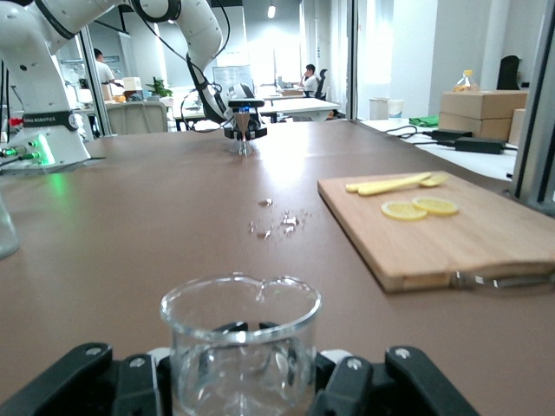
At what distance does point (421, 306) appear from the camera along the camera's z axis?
28.6 cm

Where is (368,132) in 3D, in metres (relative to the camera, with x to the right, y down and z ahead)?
(0.320, -0.280, 1.214)

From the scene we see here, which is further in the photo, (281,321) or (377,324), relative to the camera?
(377,324)

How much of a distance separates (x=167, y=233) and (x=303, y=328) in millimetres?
379

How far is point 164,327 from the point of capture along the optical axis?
0.280 meters

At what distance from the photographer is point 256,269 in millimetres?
360

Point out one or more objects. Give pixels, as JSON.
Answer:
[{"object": "tiny clear round glass cup", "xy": [241, 347]}]

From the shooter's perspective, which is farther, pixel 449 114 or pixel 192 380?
pixel 449 114

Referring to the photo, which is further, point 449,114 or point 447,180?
point 449,114

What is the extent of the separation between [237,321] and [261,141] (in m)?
1.051

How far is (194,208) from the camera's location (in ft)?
1.809

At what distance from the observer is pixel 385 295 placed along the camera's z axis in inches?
11.95

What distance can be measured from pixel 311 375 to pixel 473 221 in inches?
14.25

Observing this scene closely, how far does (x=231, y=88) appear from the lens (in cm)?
101.5

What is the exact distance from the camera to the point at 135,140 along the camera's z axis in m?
1.363

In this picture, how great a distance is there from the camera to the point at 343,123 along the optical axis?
1494 mm

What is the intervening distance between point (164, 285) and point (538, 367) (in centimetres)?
31.3

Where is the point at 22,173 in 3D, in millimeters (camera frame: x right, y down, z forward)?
(-681, -94, 879)
